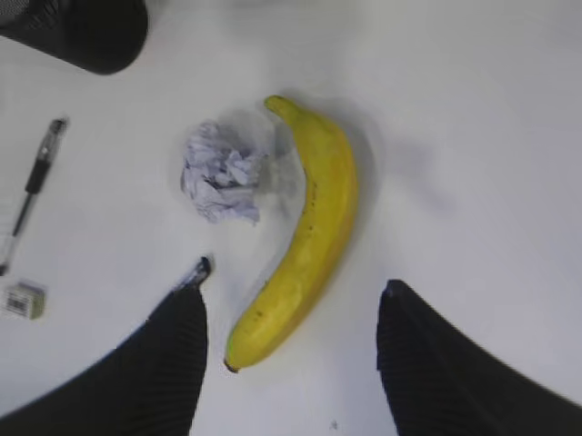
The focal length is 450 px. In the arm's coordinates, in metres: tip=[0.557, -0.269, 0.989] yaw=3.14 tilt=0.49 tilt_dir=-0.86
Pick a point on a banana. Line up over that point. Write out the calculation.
Banana: at (287, 297)
Spot straight below the gripper: (377, 220)
Error right in the image ≈ -0.053 m
Error up in the image ≈ -0.047 m
Image right, in the arm's axes = (cos(yaw), sin(yaw)) = (cos(3.14), sin(3.14)) = (-1.000, 0.002)
Image up, in the arm's axes = (-sin(yaw), cos(yaw)) = (-0.002, -1.000)
Move = error right · image right + error up · image up = -0.053 · (-1.000, 0.002) + (-0.047) · (-0.002, -1.000) = (0.053, 0.047) m
Target = tip + move = (0.557, -0.269) + (0.053, 0.047) = (0.610, -0.222) m
Distance to move = √(0.053² + 0.047²) = 0.071 m
Lined up to begin with (within 0.02 m)? 0.071 ≥ 0.02, so no
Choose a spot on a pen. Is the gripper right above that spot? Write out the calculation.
Pen: at (49, 145)
Spot straight below the gripper: (377, 220)
Error right in the image ≈ -0.281 m
Error up in the image ≈ 0.059 m
Image right, in the arm's axes = (cos(yaw), sin(yaw)) = (cos(3.14), sin(3.14)) = (-1.000, 0.002)
Image up, in the arm's axes = (-sin(yaw), cos(yaw)) = (-0.002, -1.000)
Move = error right · image right + error up · image up = -0.281 · (-1.000, 0.002) + 0.059 · (-0.002, -1.000) = (0.281, -0.060) m
Target = tip + move = (0.557, -0.269) + (0.281, -0.060) = (0.838, -0.329) m
Distance to move = √(0.281² + (-0.060)²) = 0.287 m
Lined up (within 0.02 m)? 0.287 ≥ 0.02, so no
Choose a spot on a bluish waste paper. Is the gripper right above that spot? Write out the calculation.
Bluish waste paper: at (223, 165)
Spot straight below the gripper: (377, 220)
Error right in the image ≈ -0.101 m
Error up in the image ≈ 0.039 m
Image right, in the arm's axes = (cos(yaw), sin(yaw)) = (cos(3.14), sin(3.14)) = (-1.000, 0.002)
Image up, in the arm's axes = (-sin(yaw), cos(yaw)) = (-0.002, -1.000)
Move = error right · image right + error up · image up = -0.101 · (-1.000, 0.002) + 0.039 · (-0.002, -1.000) = (0.101, -0.039) m
Target = tip + move = (0.557, -0.269) + (0.101, -0.039) = (0.658, -0.308) m
Distance to move = √(0.101² + (-0.039)²) = 0.108 m
Lined up (within 0.02 m)? 0.108 ≥ 0.02, so no
